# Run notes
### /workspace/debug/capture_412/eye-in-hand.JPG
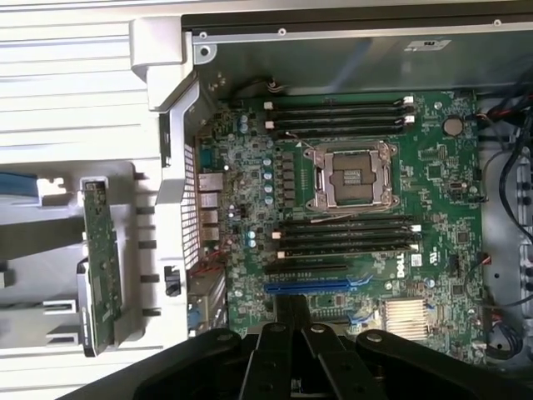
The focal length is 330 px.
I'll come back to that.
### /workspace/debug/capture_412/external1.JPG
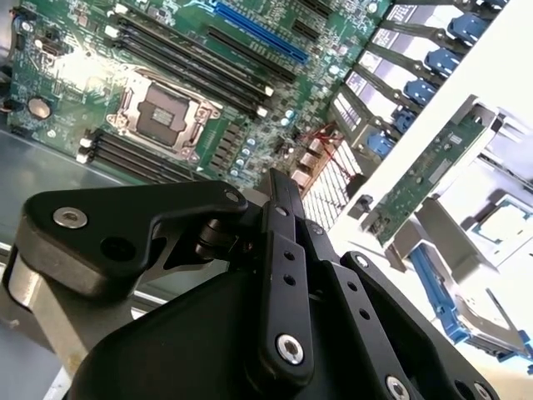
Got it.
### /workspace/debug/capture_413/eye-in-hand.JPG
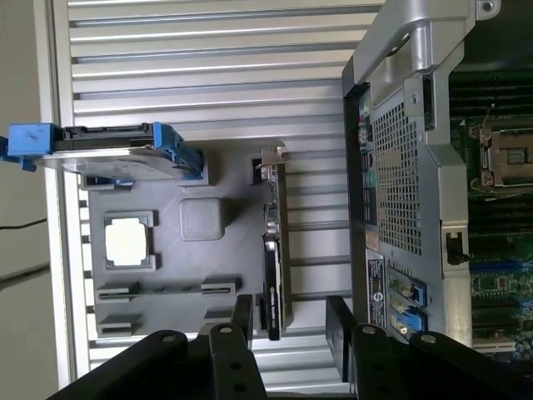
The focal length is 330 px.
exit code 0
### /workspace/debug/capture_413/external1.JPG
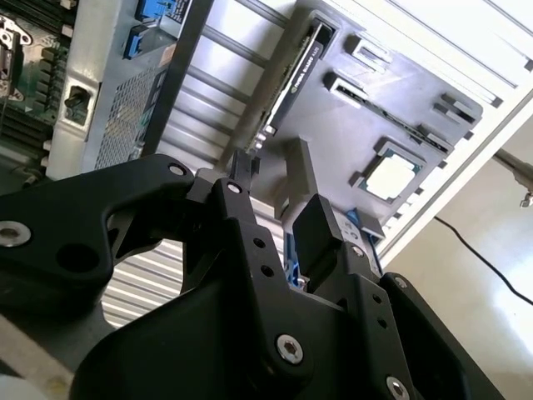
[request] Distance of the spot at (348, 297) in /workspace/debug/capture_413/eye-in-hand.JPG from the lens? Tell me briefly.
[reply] 366 millimeters.
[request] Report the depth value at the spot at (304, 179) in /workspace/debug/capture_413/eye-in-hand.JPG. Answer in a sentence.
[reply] The spot at (304, 179) in /workspace/debug/capture_413/eye-in-hand.JPG sits about 364 millimeters away.
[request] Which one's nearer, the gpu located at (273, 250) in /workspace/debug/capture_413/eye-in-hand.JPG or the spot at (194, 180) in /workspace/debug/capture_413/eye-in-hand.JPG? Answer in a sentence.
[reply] It's the gpu located at (273, 250) in /workspace/debug/capture_413/eye-in-hand.JPG.
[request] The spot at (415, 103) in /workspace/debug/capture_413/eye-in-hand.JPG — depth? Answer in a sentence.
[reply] The camera is 209 millimeters from the spot at (415, 103) in /workspace/debug/capture_413/eye-in-hand.JPG.
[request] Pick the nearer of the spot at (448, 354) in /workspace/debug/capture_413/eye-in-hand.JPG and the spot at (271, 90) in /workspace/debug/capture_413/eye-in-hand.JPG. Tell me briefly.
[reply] The spot at (448, 354) in /workspace/debug/capture_413/eye-in-hand.JPG.
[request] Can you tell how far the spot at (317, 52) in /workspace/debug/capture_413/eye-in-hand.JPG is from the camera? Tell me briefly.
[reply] Roughly 362 millimeters from the viewpoint.
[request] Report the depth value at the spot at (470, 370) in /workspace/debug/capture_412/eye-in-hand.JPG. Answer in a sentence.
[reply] The camera is 87 millimeters from the spot at (470, 370) in /workspace/debug/capture_412/eye-in-hand.JPG.
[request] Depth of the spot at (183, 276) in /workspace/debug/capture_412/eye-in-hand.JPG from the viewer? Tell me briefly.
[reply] Somewhere near 209 millimeters.
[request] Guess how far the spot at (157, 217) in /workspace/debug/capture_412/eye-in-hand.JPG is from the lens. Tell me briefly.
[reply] Looks like 207 millimeters.
